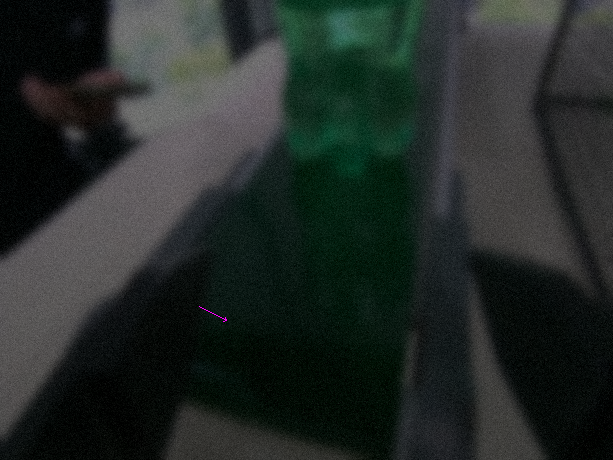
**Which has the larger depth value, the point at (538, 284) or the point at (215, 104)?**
point at (215, 104)

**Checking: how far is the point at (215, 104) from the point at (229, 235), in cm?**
34.7

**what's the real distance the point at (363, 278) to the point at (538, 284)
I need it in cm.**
6.8

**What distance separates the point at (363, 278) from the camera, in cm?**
13.4

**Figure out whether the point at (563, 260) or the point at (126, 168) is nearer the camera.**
point at (563, 260)

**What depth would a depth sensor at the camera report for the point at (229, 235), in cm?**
15.9

